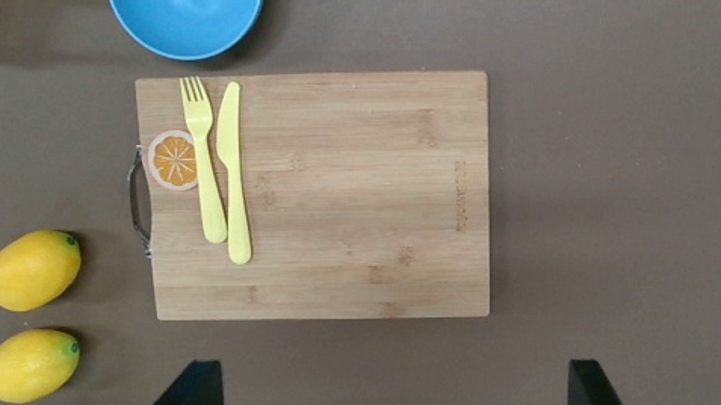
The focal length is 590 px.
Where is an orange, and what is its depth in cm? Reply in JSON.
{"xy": [173, 166], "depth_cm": 55.6}
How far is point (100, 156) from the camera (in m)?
0.572
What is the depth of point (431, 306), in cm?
57.1
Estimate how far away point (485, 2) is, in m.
0.547
